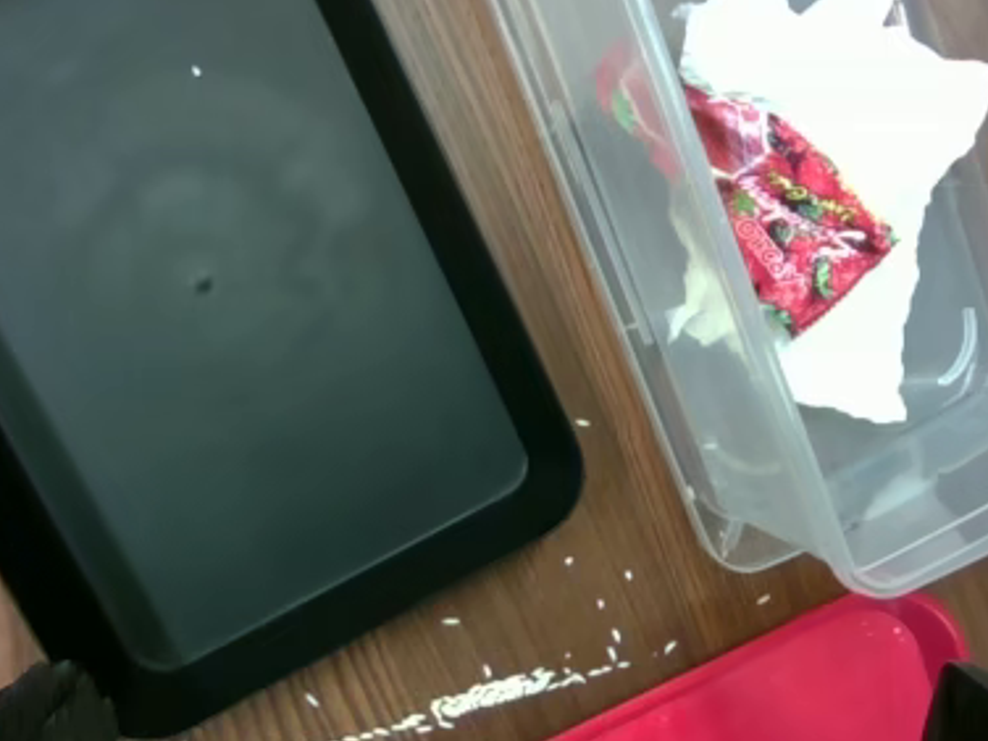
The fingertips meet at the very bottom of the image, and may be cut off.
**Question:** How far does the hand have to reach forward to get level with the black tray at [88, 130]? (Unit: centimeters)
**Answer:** approx. 24.0 centimeters

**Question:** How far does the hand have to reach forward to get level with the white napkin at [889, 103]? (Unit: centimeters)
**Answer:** approx. 28.7 centimeters

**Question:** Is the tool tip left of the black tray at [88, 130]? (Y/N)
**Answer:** N

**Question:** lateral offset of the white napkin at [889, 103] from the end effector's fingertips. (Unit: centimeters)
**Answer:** right: 14.8 centimeters

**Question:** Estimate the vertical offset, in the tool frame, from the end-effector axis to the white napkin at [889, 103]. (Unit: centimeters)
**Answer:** up: 3.2 centimeters

